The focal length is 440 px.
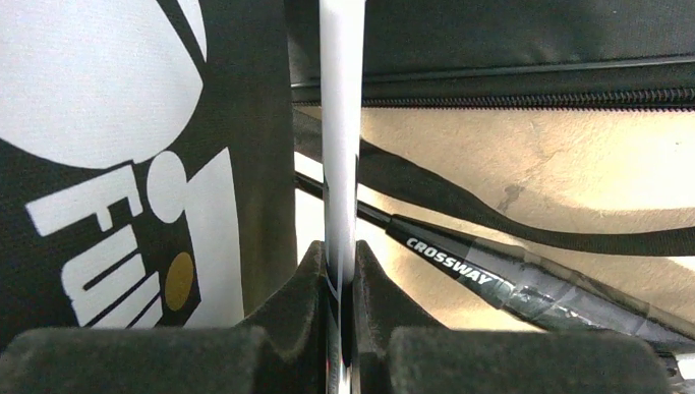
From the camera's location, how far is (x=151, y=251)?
10.7cm

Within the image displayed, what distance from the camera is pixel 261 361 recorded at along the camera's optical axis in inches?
1.36

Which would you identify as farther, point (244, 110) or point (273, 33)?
point (273, 33)

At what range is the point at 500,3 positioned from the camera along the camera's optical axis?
0.487 feet

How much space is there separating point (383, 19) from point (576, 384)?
157mm

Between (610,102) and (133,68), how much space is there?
5.62 inches

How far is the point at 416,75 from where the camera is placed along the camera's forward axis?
0.173 m

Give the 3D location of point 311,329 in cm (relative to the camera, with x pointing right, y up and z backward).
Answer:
(-0.6, -2.3, -7.6)

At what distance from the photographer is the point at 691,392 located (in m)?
0.148

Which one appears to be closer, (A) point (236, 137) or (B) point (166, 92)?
(B) point (166, 92)

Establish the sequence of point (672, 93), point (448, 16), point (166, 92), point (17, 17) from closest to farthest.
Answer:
point (17, 17) < point (166, 92) < point (672, 93) < point (448, 16)

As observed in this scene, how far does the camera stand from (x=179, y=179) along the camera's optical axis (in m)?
0.117

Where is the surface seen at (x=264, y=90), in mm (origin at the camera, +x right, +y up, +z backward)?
(-32, 41, -169)

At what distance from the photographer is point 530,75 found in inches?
6.07

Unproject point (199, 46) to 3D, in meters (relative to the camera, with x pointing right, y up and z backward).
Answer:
(-0.042, 0.043, -0.126)

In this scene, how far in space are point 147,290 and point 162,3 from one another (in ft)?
0.229

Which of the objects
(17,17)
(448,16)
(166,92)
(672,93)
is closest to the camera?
(17,17)

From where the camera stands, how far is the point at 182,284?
0.120m

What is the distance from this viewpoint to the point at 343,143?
0.089 meters

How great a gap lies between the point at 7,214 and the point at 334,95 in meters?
0.058

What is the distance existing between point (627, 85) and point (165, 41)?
0.455 ft

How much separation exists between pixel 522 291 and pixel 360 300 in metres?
0.084

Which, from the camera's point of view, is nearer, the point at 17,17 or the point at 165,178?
the point at 17,17
